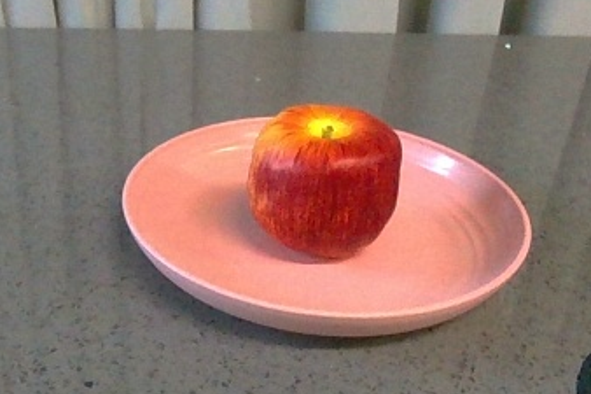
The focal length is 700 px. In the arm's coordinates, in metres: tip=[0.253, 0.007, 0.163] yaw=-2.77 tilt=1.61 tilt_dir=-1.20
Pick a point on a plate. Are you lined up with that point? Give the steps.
Plate: pixel (457, 239)
Spot straight below the gripper: below the picture
Error right in the picture ≈ 0.119 m
Error up in the picture ≈ 0.225 m
Picture right, in the arm's axes = (cos(yaw), sin(yaw)) = (cos(-2.77), sin(-2.77)) = (-0.932, -0.363)
Picture up, in the arm's axes = (-sin(yaw), cos(yaw)) = (0.363, -0.932)
Move = error right × picture right + error up × picture up = 0.119 × (-0.932, -0.363) + 0.225 × (0.363, -0.932) = (-0.029, -0.253) m
Target = tip + move = (0.253, 0.007) + (-0.029, -0.253) = (0.224, -0.246) m
Distance to move = √((-0.029)² + (-0.253)²) = 0.255 m
Lined up (within 0.02 m)? 0.255 ≥ 0.02, so no
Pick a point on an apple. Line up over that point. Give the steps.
Apple: pixel (324, 168)
Spot straight below the gripper: below the picture
Error right in the picture ≈ 0.041 m
Error up in the picture ≈ 0.194 m
Picture right, in the arm's axes = (cos(yaw), sin(yaw)) = (cos(-2.77), sin(-2.77)) = (-0.932, -0.363)
Picture up, in the arm's axes = (-sin(yaw), cos(yaw)) = (0.363, -0.932)
Move = error right × picture right + error up × picture up = 0.041 × (-0.932, -0.363) + 0.194 × (0.363, -0.932) = (0.032, -0.196) m
Target = tip + move = (0.253, 0.007) + (0.032, -0.196) = (0.285, -0.189) m
Distance to move = √(0.032² + (-0.196)²) = 0.199 m
Lined up already (within 0.02 m)? 0.199 ≥ 0.02, so no
